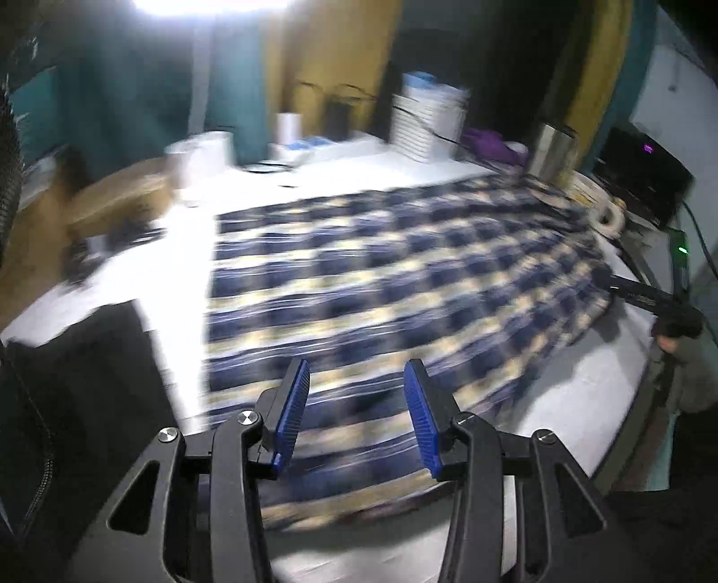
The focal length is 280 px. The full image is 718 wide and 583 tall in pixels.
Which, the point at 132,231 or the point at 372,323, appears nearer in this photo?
the point at 372,323

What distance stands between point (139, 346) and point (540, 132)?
63.0cm

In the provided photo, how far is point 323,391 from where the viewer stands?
175 millimetres

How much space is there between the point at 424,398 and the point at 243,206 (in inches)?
12.81

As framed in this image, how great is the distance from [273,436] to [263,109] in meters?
0.42

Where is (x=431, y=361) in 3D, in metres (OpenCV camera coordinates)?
(0.054, 0.049, 0.196)

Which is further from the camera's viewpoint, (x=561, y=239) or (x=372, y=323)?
(x=561, y=239)

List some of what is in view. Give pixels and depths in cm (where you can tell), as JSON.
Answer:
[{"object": "white table cover", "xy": [583, 403], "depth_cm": 19.2}, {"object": "black garment", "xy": [80, 403]}]

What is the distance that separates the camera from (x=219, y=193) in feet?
1.06

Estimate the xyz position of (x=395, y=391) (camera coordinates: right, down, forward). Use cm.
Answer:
(2.5, 6.5, 17.9)

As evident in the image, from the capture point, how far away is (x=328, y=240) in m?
0.27

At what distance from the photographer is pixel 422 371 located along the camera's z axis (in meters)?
0.10

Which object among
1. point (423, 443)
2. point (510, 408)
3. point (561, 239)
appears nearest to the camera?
point (423, 443)

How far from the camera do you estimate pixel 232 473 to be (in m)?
0.05

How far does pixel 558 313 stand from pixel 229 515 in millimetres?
298

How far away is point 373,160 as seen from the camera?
0.44m

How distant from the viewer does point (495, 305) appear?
0.761 ft

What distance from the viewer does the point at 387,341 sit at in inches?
8.00
